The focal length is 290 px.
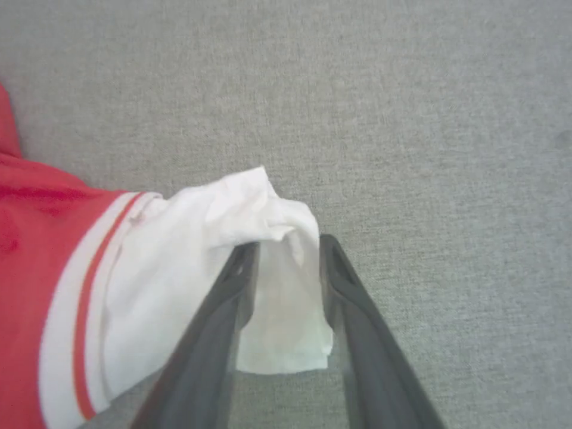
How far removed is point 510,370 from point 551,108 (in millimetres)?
133

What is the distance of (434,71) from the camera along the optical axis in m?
0.15

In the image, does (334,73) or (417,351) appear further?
(334,73)

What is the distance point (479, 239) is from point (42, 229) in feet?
0.70

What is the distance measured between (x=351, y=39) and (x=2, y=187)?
196 millimetres

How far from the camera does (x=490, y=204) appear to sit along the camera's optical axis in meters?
0.14

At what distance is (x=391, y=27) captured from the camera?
0.16m

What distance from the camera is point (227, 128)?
14.6 cm

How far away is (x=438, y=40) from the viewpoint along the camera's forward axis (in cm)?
15.4

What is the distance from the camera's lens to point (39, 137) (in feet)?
0.47

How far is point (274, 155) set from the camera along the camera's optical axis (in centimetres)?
14.3

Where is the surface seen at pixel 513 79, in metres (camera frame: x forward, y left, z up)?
(0.153, -0.119, 0.071)

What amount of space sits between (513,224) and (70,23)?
0.26 meters

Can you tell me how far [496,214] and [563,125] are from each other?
0.06 meters

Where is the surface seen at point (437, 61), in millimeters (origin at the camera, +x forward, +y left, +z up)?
(152, -78, 79)

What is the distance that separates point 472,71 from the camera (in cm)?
15.2

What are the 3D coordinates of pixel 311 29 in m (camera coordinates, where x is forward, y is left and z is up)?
(0.156, -0.014, 0.099)

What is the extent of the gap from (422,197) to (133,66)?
6.39 inches

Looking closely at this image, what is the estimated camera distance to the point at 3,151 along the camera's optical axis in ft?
0.48
